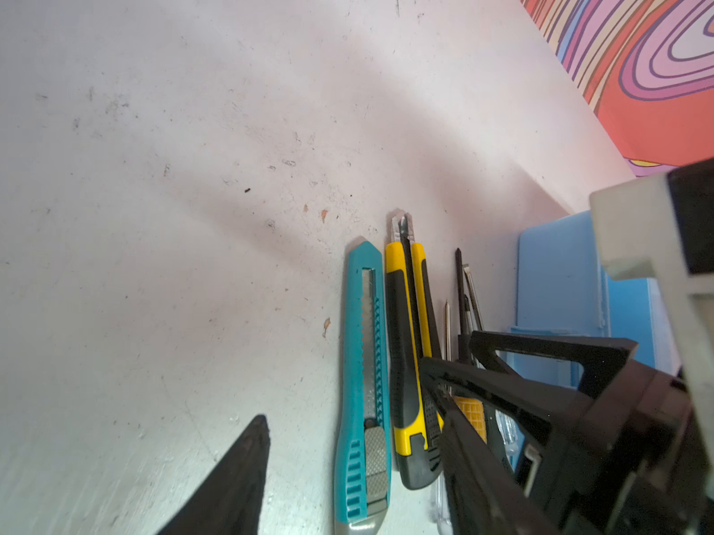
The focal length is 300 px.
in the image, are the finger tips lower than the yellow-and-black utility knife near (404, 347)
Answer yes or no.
Yes
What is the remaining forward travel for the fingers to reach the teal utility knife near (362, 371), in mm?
72 mm
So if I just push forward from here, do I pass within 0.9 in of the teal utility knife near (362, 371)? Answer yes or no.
No
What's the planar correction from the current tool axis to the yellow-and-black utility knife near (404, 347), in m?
0.033 m right, 0.041 m down
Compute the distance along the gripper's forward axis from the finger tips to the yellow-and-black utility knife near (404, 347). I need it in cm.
8.3 cm
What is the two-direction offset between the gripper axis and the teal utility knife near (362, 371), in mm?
7 mm right, 47 mm down
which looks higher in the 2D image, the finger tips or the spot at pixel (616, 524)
The finger tips
